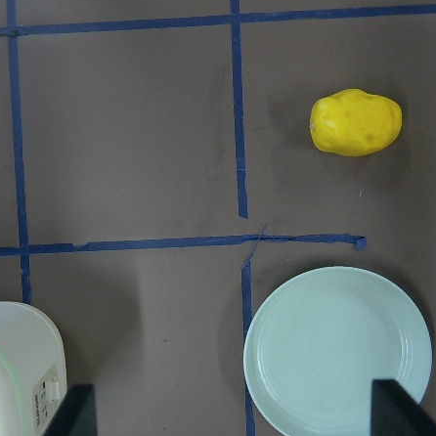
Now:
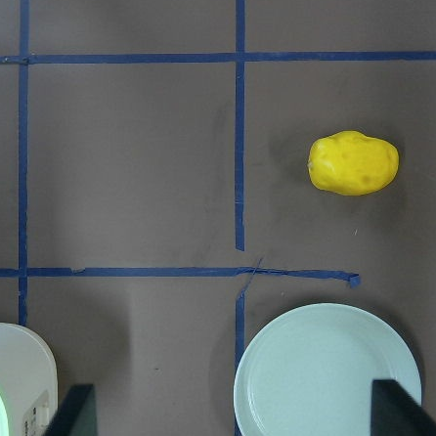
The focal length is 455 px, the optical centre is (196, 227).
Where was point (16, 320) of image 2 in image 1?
[20, 298]
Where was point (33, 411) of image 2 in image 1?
[42, 385]
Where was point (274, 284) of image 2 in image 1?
[279, 251]
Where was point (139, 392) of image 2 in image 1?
[148, 365]
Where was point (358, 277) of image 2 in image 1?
[364, 239]
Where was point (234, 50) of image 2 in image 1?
[228, 11]
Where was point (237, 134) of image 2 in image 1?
[235, 99]
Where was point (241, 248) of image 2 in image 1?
[245, 216]
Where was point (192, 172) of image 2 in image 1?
[191, 140]
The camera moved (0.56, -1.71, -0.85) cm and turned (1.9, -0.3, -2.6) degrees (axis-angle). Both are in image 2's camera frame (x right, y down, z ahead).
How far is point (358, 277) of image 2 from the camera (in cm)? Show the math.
Match in image 1: (364, 239)
Lens distortion: small
Without the rotation = (364, 239) rotated by (-1.9, 0.3, 2.6) degrees = (366, 262)
Parallax in y = 262 - 277 = -15 px
Pixels from centre = 262 - 227 = 35 px
Depth = (focal length * move down - pixels from centre * move ahead) / parallax = (455 * (-1.71) - 35 * (-0.85)) / (-15) = (-778.05 - (-29.75)) / (-15) = -748.3 / (-15) = 49.9 cm
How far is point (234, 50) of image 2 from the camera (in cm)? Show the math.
Match in image 1: (228, 11)
Lens distortion: small
Without the rotation = (228, 11) rotated by (-1.9, 0.3, 2.6) degrees = (239, 31)
Parallax in y = 31 - 50 = -19 px
Pixels from centre = 31 - 227 = -196 px
Depth = (focal length * move down - pixels from centre * move ahead) / parallax = (455 * (-1.71) - (-196) * (-0.85)) / (-19) = (-778.05 - 166.6) / (-19) = -944.65 / (-19) = 49.7 cm
